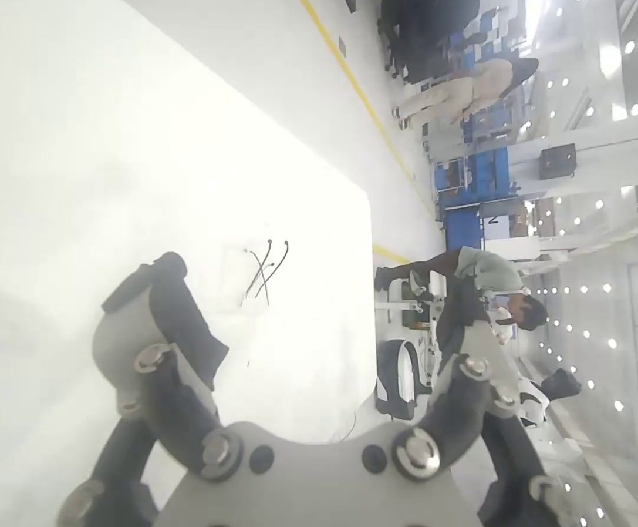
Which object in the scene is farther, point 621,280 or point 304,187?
point 621,280

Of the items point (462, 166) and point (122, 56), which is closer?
point (122, 56)

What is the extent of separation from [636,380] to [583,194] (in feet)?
11.08

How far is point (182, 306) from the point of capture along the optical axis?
9.9 centimetres

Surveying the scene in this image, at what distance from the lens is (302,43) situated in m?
1.85

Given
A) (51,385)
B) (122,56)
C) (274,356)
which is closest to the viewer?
(51,385)

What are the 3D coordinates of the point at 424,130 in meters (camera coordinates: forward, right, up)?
(5.059, 2.037, 2.536)

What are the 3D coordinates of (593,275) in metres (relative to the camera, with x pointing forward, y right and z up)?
(4.950, 5.349, -0.251)

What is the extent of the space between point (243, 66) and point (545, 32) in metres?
5.72

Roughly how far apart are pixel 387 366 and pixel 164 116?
249.9 centimetres

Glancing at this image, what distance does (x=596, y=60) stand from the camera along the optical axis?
162.96 inches

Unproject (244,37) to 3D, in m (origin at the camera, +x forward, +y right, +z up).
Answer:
(1.370, -0.371, 1.129)

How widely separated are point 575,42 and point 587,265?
12.835 ft

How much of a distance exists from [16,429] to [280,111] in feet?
5.60

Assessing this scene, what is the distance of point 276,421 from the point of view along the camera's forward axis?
39.9 cm

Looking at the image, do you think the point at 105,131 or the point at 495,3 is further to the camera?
the point at 495,3

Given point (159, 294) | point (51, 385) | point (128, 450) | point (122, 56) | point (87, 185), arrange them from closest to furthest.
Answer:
point (128, 450)
point (159, 294)
point (51, 385)
point (87, 185)
point (122, 56)

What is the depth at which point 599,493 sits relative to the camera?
3.64 metres

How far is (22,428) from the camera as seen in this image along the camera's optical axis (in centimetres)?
18.5

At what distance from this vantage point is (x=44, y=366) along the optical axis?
0.20 meters

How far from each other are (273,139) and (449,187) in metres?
5.90

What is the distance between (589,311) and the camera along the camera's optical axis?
4.87 meters

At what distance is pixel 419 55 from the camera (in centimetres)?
339.2
